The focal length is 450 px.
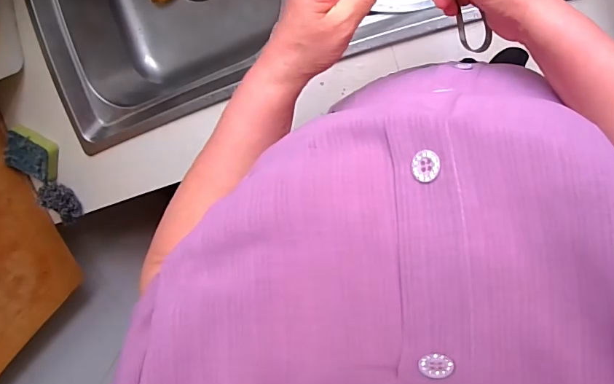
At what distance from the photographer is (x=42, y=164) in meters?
0.652

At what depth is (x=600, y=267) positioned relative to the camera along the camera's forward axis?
14.5 cm

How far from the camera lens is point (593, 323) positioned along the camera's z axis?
144 millimetres

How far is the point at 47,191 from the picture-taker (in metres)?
0.656

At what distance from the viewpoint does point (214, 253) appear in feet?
0.727

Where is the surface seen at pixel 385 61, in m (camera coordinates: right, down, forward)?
(0.093, -0.158, 0.519)

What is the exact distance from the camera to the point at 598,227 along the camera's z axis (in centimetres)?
14.6

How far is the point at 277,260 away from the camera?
21.6 centimetres

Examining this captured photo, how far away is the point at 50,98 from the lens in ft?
2.029

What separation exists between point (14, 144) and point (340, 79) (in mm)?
556

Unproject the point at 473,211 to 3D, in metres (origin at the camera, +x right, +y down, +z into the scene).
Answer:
(0.073, 0.009, 0.187)

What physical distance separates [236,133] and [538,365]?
0.889 feet

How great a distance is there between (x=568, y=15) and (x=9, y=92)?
804mm

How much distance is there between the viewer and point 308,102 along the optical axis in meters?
0.567

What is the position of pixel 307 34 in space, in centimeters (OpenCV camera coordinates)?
(-0.1, -11.1, 30.4)

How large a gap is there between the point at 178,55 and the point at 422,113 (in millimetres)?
646
